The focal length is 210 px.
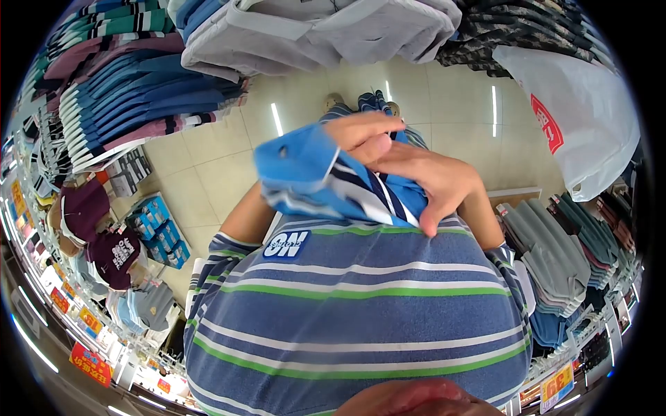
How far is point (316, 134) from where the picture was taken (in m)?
0.206

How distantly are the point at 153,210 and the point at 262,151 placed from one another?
2263 mm

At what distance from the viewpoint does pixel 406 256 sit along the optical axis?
18.3 cm

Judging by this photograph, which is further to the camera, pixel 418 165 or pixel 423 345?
pixel 418 165

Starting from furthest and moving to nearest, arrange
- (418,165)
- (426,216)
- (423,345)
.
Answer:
(418,165), (426,216), (423,345)

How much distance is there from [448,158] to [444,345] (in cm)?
21.8

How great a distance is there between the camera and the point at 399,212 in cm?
20.5

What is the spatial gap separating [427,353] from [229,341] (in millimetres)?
175

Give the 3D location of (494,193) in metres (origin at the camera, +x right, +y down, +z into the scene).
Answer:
(1.313, -0.151, 1.248)

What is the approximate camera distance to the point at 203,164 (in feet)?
4.952

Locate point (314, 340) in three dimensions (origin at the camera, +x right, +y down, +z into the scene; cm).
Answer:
(-0.8, 10.1, 14.7)

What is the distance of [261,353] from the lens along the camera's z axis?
0.146 metres

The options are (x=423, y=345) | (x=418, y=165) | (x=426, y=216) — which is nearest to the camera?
(x=423, y=345)

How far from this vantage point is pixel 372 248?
19.5cm

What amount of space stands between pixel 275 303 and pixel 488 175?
1.655 metres

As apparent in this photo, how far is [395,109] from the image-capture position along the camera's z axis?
1.126 metres

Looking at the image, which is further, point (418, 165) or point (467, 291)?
point (418, 165)

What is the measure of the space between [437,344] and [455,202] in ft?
0.513

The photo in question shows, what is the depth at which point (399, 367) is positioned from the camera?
126 millimetres

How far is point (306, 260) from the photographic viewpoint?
197 millimetres

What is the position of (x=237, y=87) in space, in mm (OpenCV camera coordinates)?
(-394, -573, 785)

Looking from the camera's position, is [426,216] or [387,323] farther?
[426,216]

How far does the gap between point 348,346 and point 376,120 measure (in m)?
0.247
